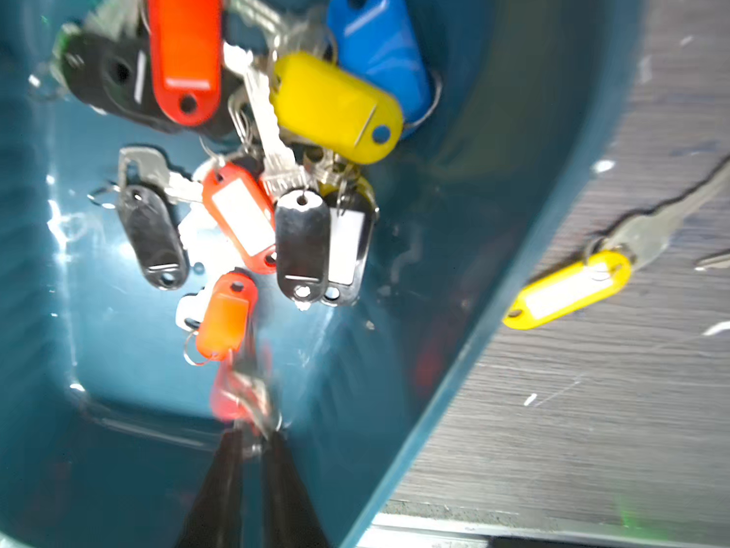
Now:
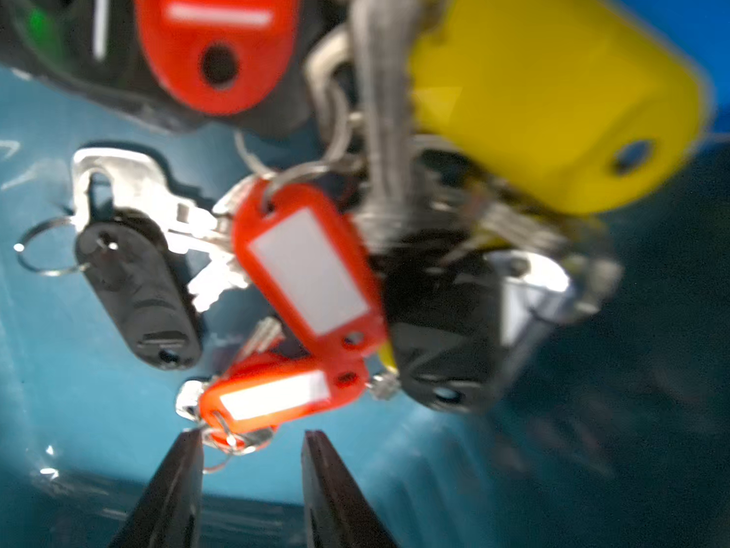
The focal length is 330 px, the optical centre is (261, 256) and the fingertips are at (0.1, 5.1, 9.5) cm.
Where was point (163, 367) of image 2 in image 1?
[164, 288]
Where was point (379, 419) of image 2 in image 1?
[307, 329]
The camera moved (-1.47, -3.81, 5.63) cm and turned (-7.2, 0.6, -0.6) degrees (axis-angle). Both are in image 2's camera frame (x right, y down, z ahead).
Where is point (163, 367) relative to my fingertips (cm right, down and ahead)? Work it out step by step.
Same point in image 1: (164, 288)
Lens distortion: small
Without the rotation = (164, 288) rotated by (7.2, -0.6, 0.6) degrees = (161, 245)
Disparity in y = 245 − 367 = -122 px
Pixels from centre = 245 − 256 = -11 px
Depth = (focal length × move down − pixels from centre × move ahead) / disparity = (330 × (-3.81) − (-11) × 5.63) / (-122) = (-1257.3 − (-61.93)) / (-122) = -1195.37 / (-122) = 9.8 cm
Right of the camera ≈ -2.9 cm
Down from the camera ≈ 3.1 cm
From the fingertips = (right, down, depth) − fingertips = (-2.9, 3.1, 9.8) − (0.1, 5.1, 9.5) = (-3.0, -2.0, 0.3) cm
If I closed now, would that point be between the fingertips? maybe
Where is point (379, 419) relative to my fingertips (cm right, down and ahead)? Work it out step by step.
Same point in image 1: (307, 329)
Lens distortion: small
Without the rotation = (307, 329) rotated by (7.2, -0.6, 0.6) degrees = (302, 287)
Disparity in y = 287 − 419 = -132 px
Pixels from centre = 287 − 256 = 31 px
Depth = (focal length × move down − pixels from centre × move ahead) / disparity = (330 × (-3.81) − 31 × 5.63) / (-132) = (-1257.3 − 174.53) / (-132) = -1431.83 / (-132) = 10.8 cm
Right of the camera ≈ 3.9 cm
Down from the camera ≈ 5.0 cm
From the fingertips = (right, down, depth) − fingertips = (3.9, 5.0, 10.8) − (0.1, 5.1, 9.5) = (3.8, -0.1, 1.3) cm
If I closed now, would that point be between the fingertips? maybe
